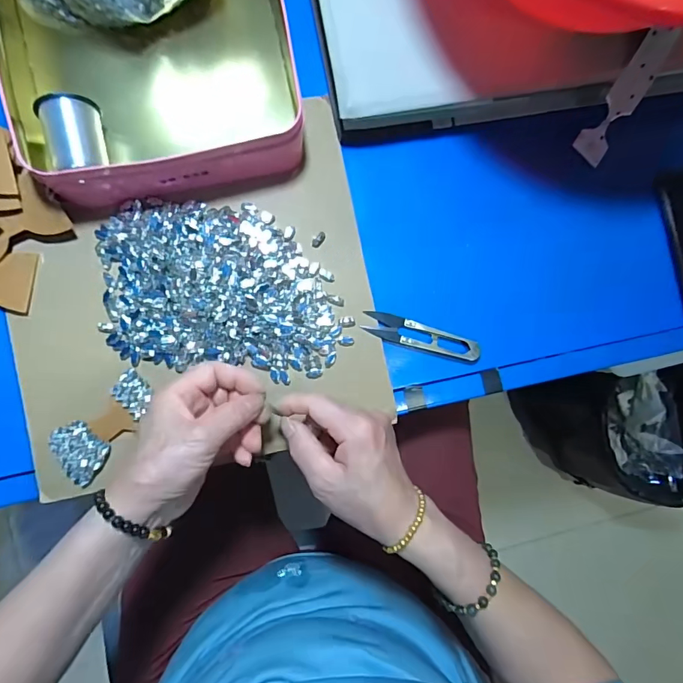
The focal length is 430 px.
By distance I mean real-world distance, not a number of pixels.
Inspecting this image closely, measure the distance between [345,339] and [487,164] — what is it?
0.800ft

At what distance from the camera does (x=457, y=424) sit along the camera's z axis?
0.468m

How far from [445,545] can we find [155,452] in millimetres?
194

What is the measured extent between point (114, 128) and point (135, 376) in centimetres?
20.8

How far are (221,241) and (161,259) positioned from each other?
48 millimetres

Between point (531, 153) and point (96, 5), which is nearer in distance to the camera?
point (96, 5)

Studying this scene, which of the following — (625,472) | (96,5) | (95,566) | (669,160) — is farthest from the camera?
(625,472)

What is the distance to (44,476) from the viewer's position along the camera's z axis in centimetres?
33.7

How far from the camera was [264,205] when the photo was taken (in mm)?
368

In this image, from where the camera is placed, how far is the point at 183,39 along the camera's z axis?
372mm

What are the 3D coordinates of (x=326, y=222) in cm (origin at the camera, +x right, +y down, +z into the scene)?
(-1.3, -10.1, 37.4)

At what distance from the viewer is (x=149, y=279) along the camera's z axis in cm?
34.6

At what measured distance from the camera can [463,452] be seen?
0.467 metres

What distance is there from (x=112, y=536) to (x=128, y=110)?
0.333 m

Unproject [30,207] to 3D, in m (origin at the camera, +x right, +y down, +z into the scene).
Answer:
(-0.235, -0.101, 0.334)

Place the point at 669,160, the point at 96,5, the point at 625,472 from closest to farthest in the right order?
1. the point at 96,5
2. the point at 669,160
3. the point at 625,472

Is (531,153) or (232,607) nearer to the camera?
(232,607)

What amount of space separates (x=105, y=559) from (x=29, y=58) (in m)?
0.382

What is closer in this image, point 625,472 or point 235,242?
point 235,242

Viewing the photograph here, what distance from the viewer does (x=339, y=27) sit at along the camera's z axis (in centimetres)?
34.6

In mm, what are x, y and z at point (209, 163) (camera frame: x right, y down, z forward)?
(-101, -135, 338)

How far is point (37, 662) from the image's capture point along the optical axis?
0.771ft

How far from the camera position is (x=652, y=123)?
1.370ft
